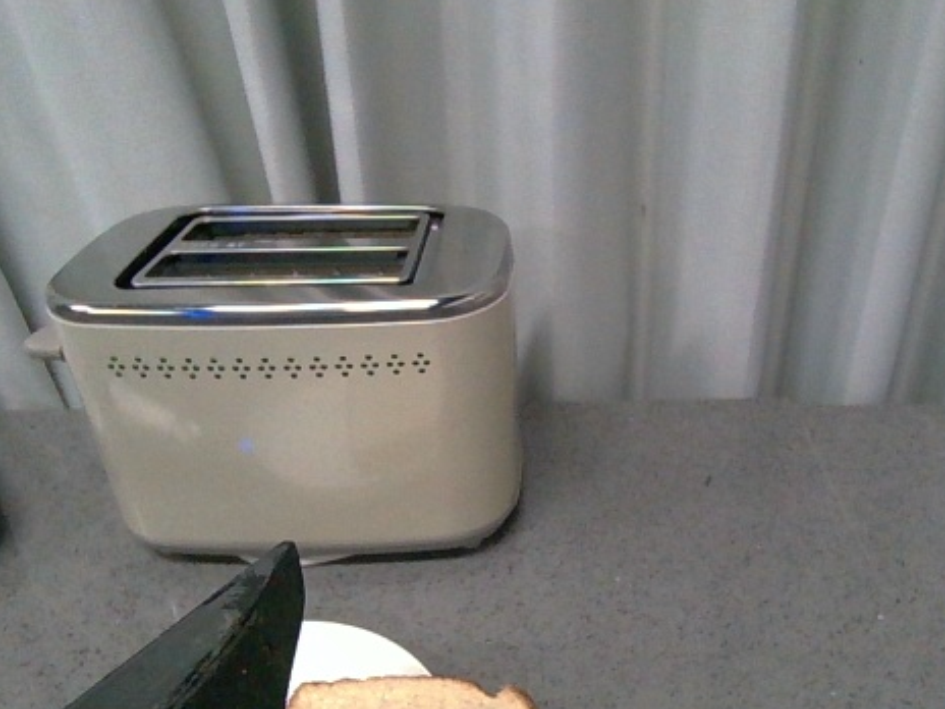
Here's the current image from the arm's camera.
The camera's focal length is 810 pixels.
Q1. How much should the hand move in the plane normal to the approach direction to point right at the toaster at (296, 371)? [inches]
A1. 5.7 to the left and 5.5 down

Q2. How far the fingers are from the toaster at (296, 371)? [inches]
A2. 14.0

